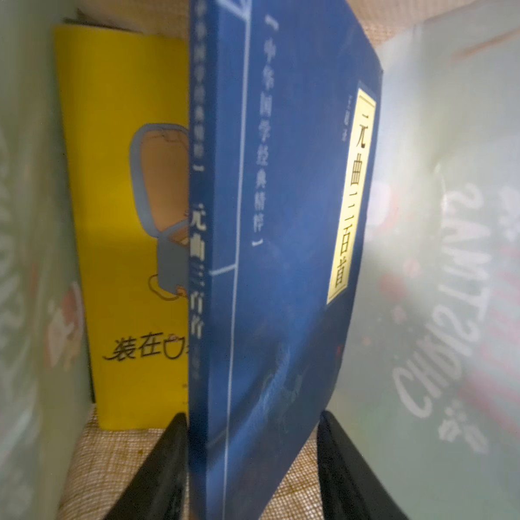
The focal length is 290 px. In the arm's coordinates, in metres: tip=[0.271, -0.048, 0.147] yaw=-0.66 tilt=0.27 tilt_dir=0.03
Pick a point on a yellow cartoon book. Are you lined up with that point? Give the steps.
Yellow cartoon book: at (122, 73)
Spot straight below the gripper: (252, 420)
Offset right in the picture ≈ -0.043 m
Offset up in the picture ≈ 0.114 m
Picture right, in the arm's axes = (cos(yaw), sin(yaw)) = (cos(-0.66), sin(-0.66)) = (0.790, -0.613)
Picture up, in the arm's axes = (-sin(yaw), cos(yaw)) = (0.613, 0.790)
Move = offset right × picture right + offset up × picture up = -0.043 × (0.790, -0.613) + 0.114 × (0.613, 0.790) = (0.036, 0.116) m
Goal = tip + move = (0.271, -0.048) + (0.036, 0.116) = (0.307, 0.068) m
Length of the move = √(0.036² + 0.116²) = 0.121 m
Lined up (within 0.02 m)? 0.121 ≥ 0.02, so no
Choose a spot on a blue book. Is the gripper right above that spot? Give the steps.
Blue book: at (284, 60)
Spot straight below the gripper: (252, 420)
Offset right in the picture ≈ 0.008 m
Offset up in the picture ≈ 0.099 m
Picture right, in the arm's axes = (cos(yaw), sin(yaw)) = (cos(-0.66), sin(-0.66)) = (0.790, -0.613)
Picture up, in the arm's axes = (-sin(yaw), cos(yaw)) = (0.613, 0.790)
Move = offset right × picture right + offset up × picture up = 0.008 × (0.790, -0.613) + 0.099 × (0.613, 0.790) = (0.067, 0.073) m
Goal = tip + move = (0.271, -0.048) + (0.067, 0.073) = (0.338, 0.025) m
Length of the move = √(0.067² + 0.073²) = 0.099 m
Lined up (within 0.02 m)? 0.099 ≥ 0.02, so no
